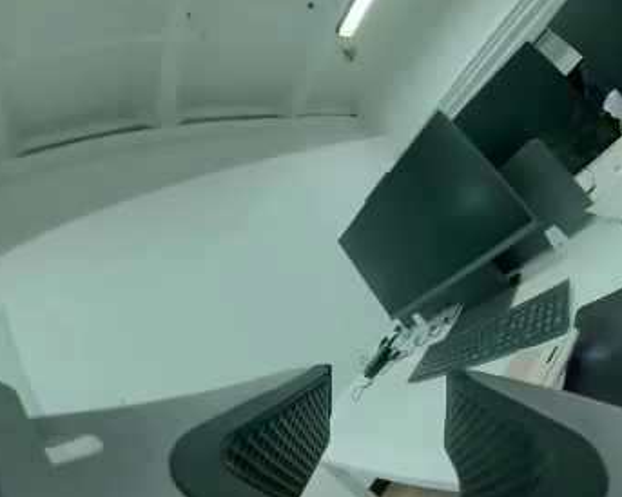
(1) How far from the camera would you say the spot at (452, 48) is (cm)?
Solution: 227.0 cm.
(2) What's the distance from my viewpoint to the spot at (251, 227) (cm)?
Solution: 215.3 cm.
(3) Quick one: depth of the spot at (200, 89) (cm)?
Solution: 260.9 cm.
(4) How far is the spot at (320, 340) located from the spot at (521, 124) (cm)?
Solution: 161.8 cm.
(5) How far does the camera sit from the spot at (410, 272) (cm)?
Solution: 67.8 cm.
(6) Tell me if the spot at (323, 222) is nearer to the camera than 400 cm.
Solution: Yes.
